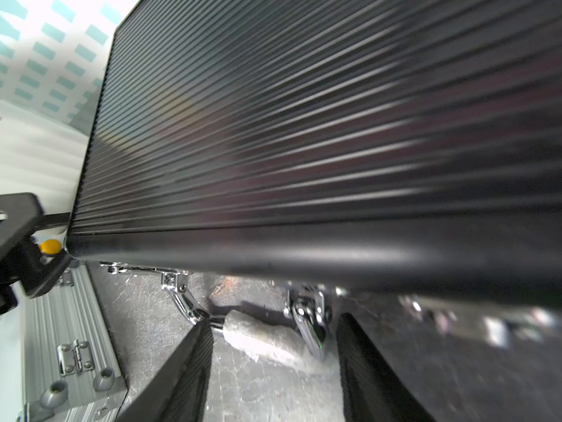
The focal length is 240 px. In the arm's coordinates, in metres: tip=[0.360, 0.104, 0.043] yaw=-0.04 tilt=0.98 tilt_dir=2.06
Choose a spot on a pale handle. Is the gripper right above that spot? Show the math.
Pale handle: pixel (256, 337)
Going straight down, the gripper lands at: (300, 333)
Offset right in the image ≈ -0.029 m
Offset up in the image ≈ -0.004 m
Image right, in the arm's axes = (cos(yaw), sin(yaw)) = (cos(-0.04), sin(-0.04)) = (0.999, -0.040)
Image up, in the arm's axes = (-sin(yaw), cos(yaw)) = (0.040, 0.999)
Move = offset right × image right + offset up × image up = -0.029 × (0.999, -0.040) + (-0.004) × (0.040, 0.999) = (-0.029, -0.003) m
Goal = tip + move = (0.360, 0.104) + (-0.029, -0.003) = (0.331, 0.101) m
Length of the move = √((-0.029)² + (-0.003)²) = 0.029 m
Lined up (within 0.02 m)? 0.029 ≥ 0.02, so no
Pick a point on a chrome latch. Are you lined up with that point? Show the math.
Chrome latch: pixel (307, 318)
Going straight down, the gripper lands at: (300, 333)
Offset right in the image ≈ 0.005 m
Offset up in the image ≈ 0.006 m
Image right, in the arm's axes = (cos(yaw), sin(yaw)) = (cos(-0.04), sin(-0.04)) = (0.999, -0.040)
Image up, in the arm's axes = (-sin(yaw), cos(yaw)) = (0.040, 0.999)
Move = offset right × image right + offset up × image up = 0.005 × (0.999, -0.040) + 0.006 × (0.040, 0.999) = (0.005, 0.006) m
Goal = tip + move = (0.360, 0.104) + (0.005, 0.006) = (0.365, 0.110) m
Length of the move = √(0.005² + 0.006²) = 0.008 m
Lined up (within 0.02 m)? 0.008 < 0.02, so yes
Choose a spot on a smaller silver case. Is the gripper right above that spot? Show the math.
Smaller silver case: pixel (59, 329)
Going straight down, the gripper lands at: (300, 333)
Offset right in the image ≈ -0.242 m
Offset up in the image ≈ -0.015 m
Image right, in the arm's axes = (cos(yaw), sin(yaw)) = (cos(-0.04), sin(-0.04)) = (0.999, -0.040)
Image up, in the arm's axes = (-sin(yaw), cos(yaw)) = (0.040, 0.999)
Move = offset right × image right + offset up × image up = -0.242 × (0.999, -0.040) + (-0.015) × (0.040, 0.999) = (-0.242, -0.005) m
Goal = tip + move = (0.360, 0.104) + (-0.242, -0.005) = (0.118, 0.099) m
Length of the move = √((-0.242)² + (-0.005)²) = 0.242 m
Lined up (within 0.02 m)? 0.242 ≥ 0.02, so no
